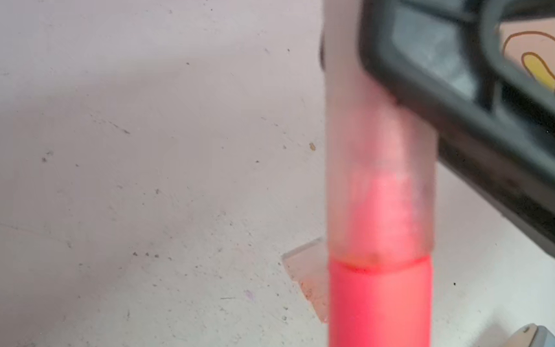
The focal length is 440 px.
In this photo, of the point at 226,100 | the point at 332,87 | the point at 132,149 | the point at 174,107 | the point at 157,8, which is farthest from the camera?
the point at 157,8

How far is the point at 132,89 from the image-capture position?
1.139 ft

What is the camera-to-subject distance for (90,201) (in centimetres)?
28.7

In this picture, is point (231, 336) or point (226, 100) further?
point (226, 100)

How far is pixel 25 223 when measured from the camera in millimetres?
269

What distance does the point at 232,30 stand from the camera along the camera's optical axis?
43.1cm

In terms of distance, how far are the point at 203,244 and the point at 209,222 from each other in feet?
0.052

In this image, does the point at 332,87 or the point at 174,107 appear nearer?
the point at 332,87

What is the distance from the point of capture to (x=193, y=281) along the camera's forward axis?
10.92 inches

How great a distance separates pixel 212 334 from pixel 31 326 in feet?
0.278

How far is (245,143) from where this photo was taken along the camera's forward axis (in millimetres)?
353

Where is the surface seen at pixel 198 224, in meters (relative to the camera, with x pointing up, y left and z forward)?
(-0.031, 0.047, 0.300)

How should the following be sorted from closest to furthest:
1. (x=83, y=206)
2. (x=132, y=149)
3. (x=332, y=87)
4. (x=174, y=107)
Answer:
(x=332, y=87) < (x=83, y=206) < (x=132, y=149) < (x=174, y=107)

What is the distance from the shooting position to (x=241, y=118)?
367 millimetres

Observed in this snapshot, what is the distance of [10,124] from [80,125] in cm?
3.5

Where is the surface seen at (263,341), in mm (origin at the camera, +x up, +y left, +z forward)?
(-93, 5, 268)

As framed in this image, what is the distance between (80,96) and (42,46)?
4.7 cm

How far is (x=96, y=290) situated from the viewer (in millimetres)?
259

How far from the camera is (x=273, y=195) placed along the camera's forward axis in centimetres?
33.3

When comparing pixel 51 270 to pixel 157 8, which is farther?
pixel 157 8

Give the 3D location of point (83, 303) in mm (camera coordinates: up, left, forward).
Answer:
(-63, 96, 253)

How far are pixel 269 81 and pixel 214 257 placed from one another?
17.4cm

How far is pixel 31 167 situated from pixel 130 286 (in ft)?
0.291
